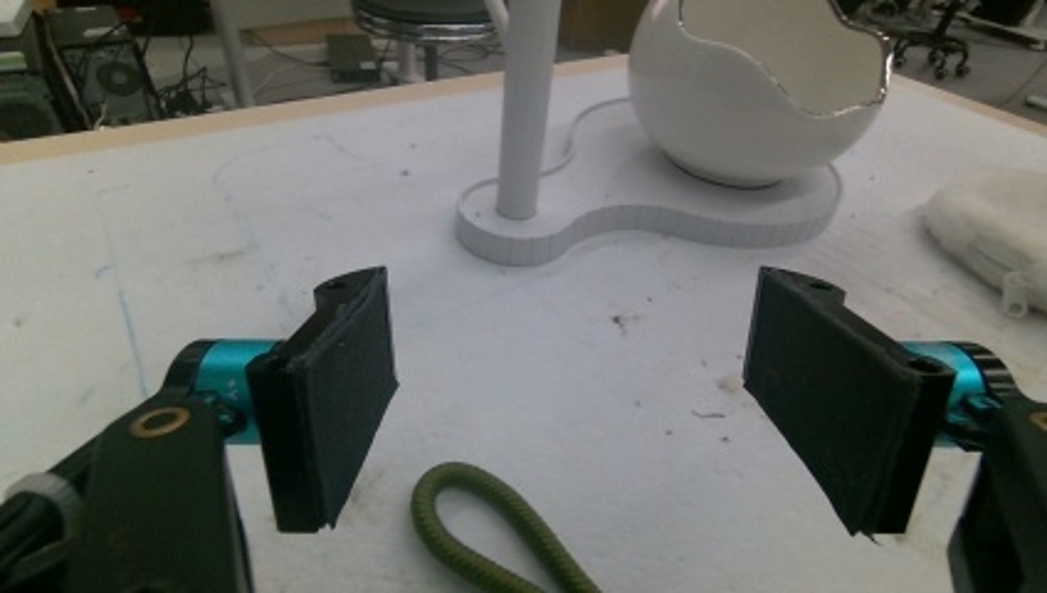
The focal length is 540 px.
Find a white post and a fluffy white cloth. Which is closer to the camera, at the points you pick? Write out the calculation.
White post: pixel (532, 85), depth ≈ 21.8 cm
Fluffy white cloth: pixel (986, 211), depth ≈ 29.8 cm
Compare the depths: 21.8 < 29.8
Closer: white post
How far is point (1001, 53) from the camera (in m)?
3.460
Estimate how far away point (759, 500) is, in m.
0.171
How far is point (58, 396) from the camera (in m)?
0.173
